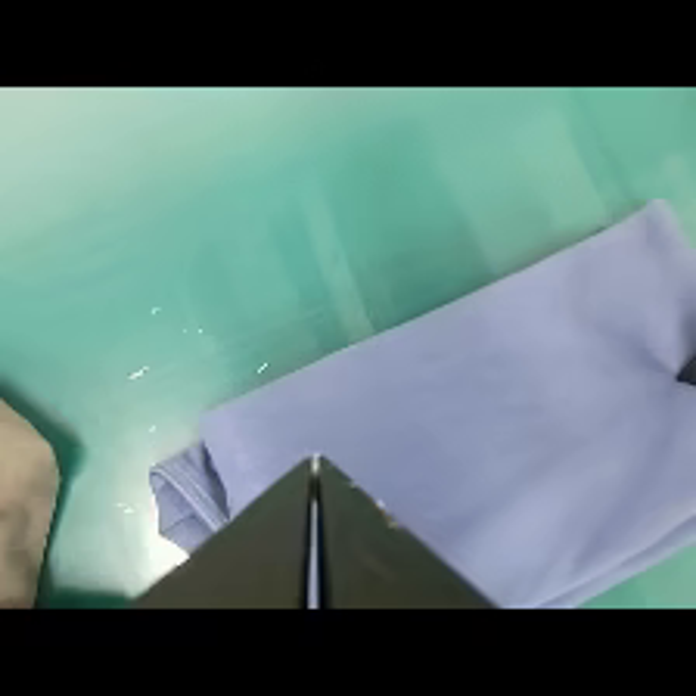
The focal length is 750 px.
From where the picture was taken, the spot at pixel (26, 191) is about 49.3 cm away.
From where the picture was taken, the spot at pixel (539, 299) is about 45.7 cm away.
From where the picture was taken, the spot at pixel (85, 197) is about 49.2 cm away.
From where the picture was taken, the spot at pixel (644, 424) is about 43.9 cm away.
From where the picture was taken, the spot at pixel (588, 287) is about 46.0 cm away.
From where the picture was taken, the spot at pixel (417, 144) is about 48.7 cm away.
